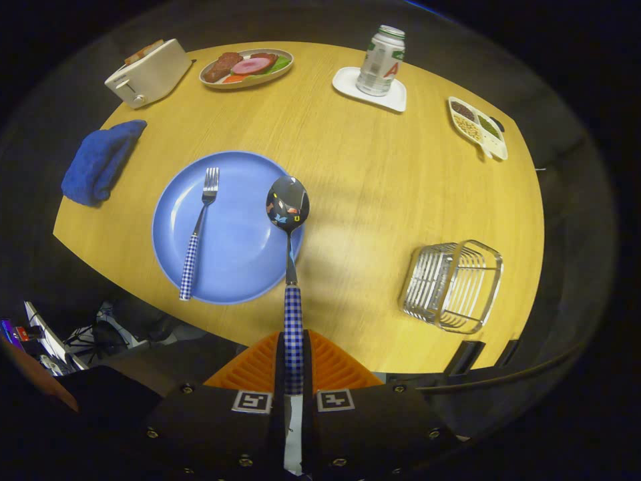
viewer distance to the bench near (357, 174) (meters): 0.292
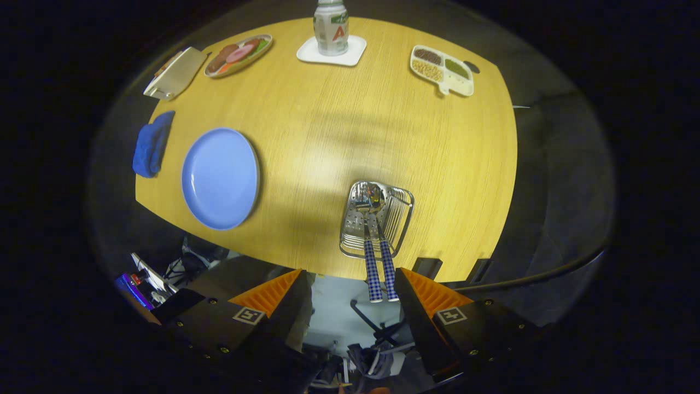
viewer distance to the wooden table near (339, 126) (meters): 0.276
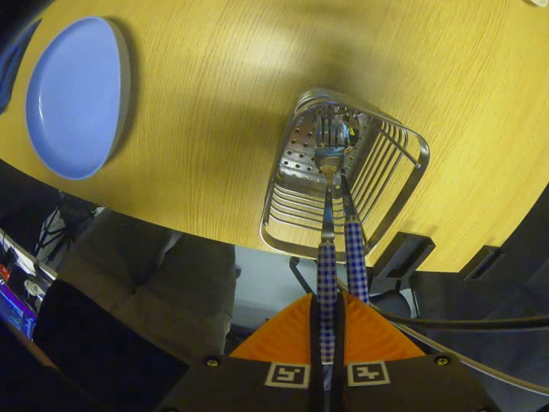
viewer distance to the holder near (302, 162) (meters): 0.226
